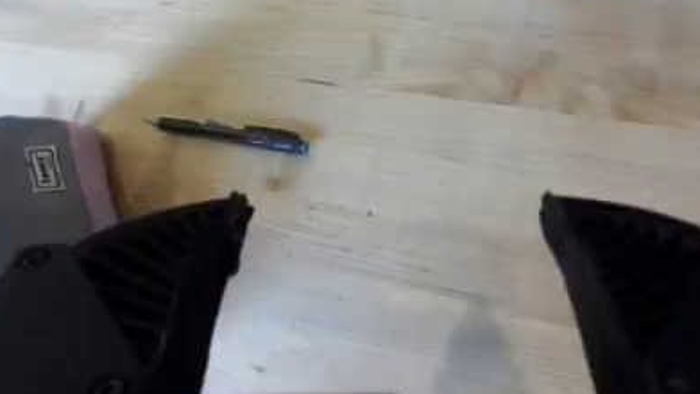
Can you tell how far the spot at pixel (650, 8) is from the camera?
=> approx. 43.9 cm
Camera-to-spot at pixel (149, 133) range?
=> approx. 54.1 cm
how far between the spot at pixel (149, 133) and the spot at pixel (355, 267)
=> approx. 21.4 cm
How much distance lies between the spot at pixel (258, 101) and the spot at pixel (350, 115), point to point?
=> approx. 7.9 cm
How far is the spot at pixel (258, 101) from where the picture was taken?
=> approx. 51.5 cm
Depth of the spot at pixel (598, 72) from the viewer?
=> approx. 43.7 cm
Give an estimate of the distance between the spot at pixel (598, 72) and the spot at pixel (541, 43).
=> approx. 4.6 cm
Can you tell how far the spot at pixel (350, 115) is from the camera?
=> approx. 48.6 cm
